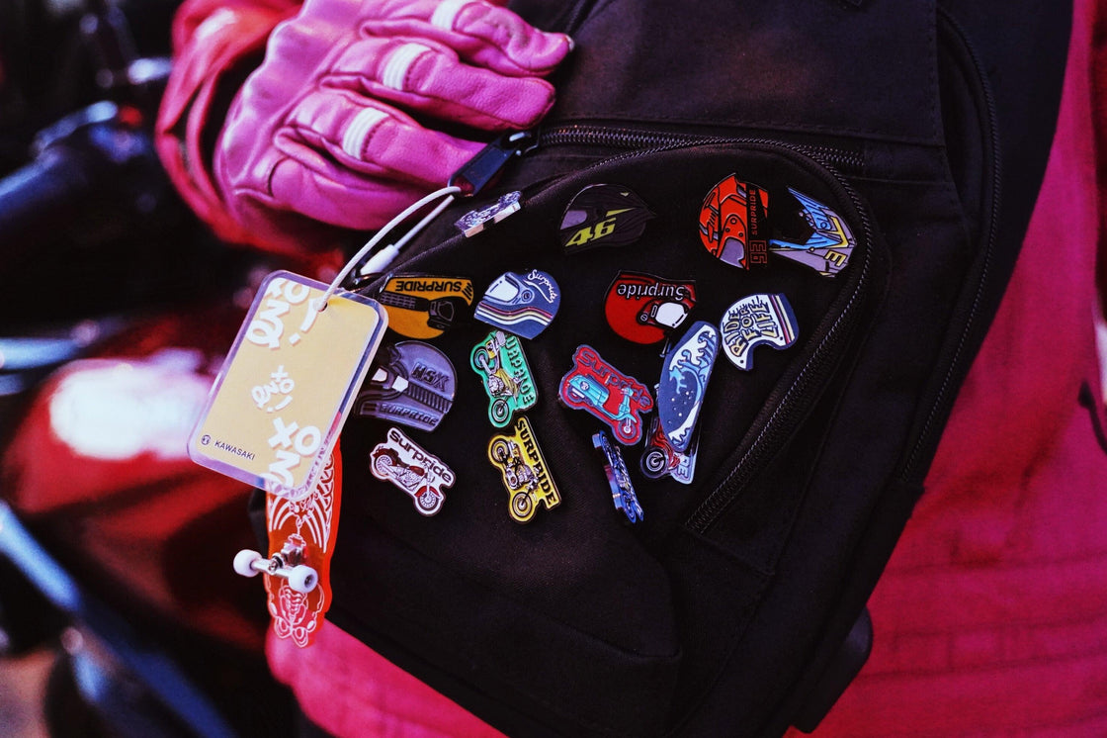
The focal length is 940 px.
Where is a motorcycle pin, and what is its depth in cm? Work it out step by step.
Location: (524, 471)
Opposite edges: (515, 421), (534, 515)
Span in pixels = sqrt((534 - 515)^2 + (515 - 421)^2) = 96 px
True span ≈ 2.9 cm
Depth = focal length * true span / span in pixels = 940 * 2.9 / 96 = 28.4 cm
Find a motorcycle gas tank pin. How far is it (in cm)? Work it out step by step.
Location: (685, 384)
Opposite edges: (673, 448), (701, 321)
Span in pixels = sqrt((701 - 673)^2 + (448 - 321)^2) = 130 px
True span ≈ 4.0 cm
Depth = focal length * true span / span in pixels = 940 * 4.0 / 130 = 28.9 cm
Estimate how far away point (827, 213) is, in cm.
28.5
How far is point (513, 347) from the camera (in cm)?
28.9
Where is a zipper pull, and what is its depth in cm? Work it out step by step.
Location: (491, 160)
Opposite edges: (452, 186), (533, 131)
Span in pixels = sqrt((533 - 452)^2 + (186 - 131)^2) = 98 px
True span ≈ 3.3 cm
Depth = focal length * true span / span in pixels = 940 * 3.3 / 98 = 31.7 cm
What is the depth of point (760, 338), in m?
0.29
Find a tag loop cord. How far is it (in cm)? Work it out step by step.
Location: (394, 247)
Opposite edges: (315, 303), (457, 186)
Span in pixels = sqrt((457 - 315)^2 + (303 - 186)^2) = 184 px
True span ≈ 5.8 cm
Depth = focal length * true span / span in pixels = 940 * 5.8 / 184 = 29.6 cm
